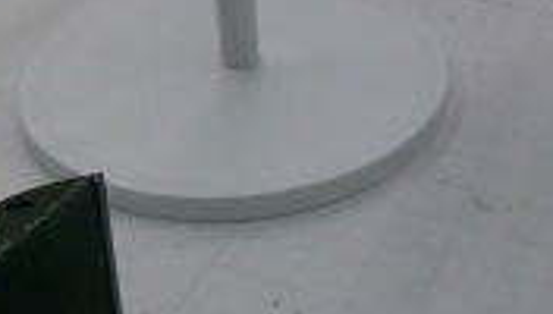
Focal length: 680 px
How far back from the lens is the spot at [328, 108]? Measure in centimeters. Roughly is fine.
31 centimeters
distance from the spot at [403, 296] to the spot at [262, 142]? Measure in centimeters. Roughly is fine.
10 centimeters
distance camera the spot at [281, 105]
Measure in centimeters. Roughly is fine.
32 centimeters
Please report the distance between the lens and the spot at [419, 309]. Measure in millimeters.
233 millimeters
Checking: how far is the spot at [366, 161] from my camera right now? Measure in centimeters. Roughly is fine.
28 centimeters
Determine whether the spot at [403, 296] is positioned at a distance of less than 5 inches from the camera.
no
